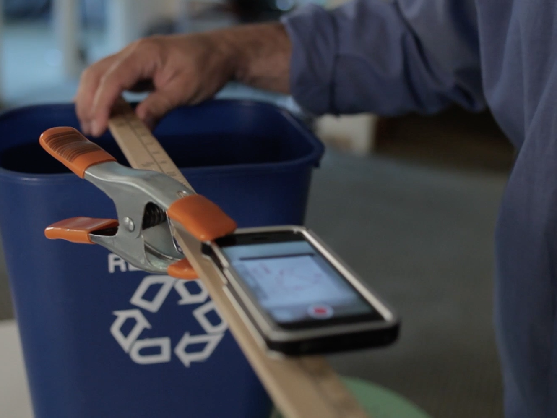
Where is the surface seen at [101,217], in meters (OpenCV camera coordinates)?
(-0.14, 0.01, 0.57)

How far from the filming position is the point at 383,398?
32.8 inches

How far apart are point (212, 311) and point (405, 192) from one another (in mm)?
1869

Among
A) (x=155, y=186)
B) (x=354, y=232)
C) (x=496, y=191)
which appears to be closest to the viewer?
(x=155, y=186)

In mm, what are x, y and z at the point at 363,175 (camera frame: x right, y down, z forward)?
(306, -121, 2563)

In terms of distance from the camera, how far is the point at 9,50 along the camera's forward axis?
3858 millimetres

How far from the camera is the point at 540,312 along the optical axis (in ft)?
2.21

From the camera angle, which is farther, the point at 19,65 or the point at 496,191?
the point at 19,65

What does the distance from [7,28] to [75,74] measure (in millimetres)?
1089

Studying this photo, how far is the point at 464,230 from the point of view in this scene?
2.16 meters

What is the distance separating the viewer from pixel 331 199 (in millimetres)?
2326

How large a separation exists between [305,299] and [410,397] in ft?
3.88

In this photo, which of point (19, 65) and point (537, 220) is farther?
point (19, 65)

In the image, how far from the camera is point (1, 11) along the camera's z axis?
392cm

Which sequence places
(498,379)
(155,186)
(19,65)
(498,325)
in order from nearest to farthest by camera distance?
(155,186), (498,325), (498,379), (19,65)

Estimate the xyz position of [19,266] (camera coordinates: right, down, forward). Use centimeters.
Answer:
(-22, 5, 59)

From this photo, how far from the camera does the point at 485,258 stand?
2.00 meters

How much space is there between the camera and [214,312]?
639 mm

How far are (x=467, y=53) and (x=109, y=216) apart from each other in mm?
425

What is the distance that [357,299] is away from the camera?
35 centimetres

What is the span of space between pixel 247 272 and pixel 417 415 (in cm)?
51

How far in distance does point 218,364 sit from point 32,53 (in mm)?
3569
